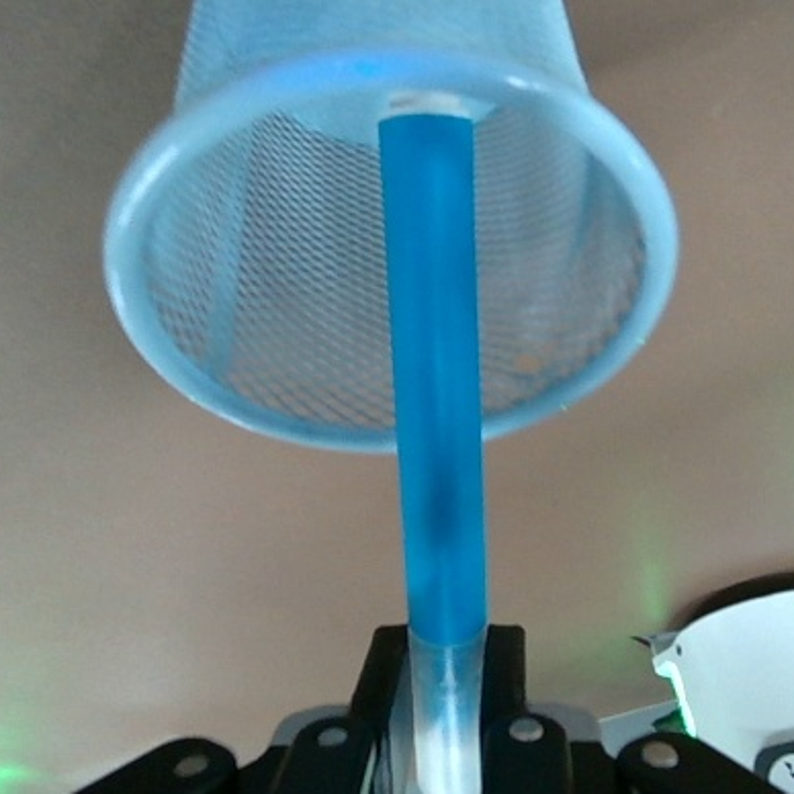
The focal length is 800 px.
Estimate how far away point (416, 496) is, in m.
0.136
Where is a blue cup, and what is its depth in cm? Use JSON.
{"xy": [307, 238], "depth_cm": 17.5}
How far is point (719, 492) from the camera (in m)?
0.403
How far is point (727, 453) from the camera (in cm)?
37.1
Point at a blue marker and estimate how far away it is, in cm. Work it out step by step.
Position in the image: (434, 438)
Edges: (397, 456), (481, 453)
Span in pixels = √((481 − 397)² + (456 − 453)²) = 84 px
Actual span ≈ 1.4 cm
Distance from the camera = focal length × actual span ÷ span in pixels = 800 × 1.4 ÷ 84 = 13.3 cm
